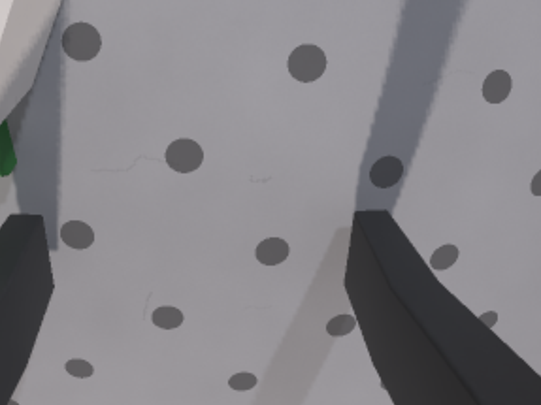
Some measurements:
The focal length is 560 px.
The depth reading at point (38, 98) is 108 mm.
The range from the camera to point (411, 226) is 136 mm.
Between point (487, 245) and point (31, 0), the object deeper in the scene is point (487, 245).
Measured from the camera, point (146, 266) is 132 mm away.
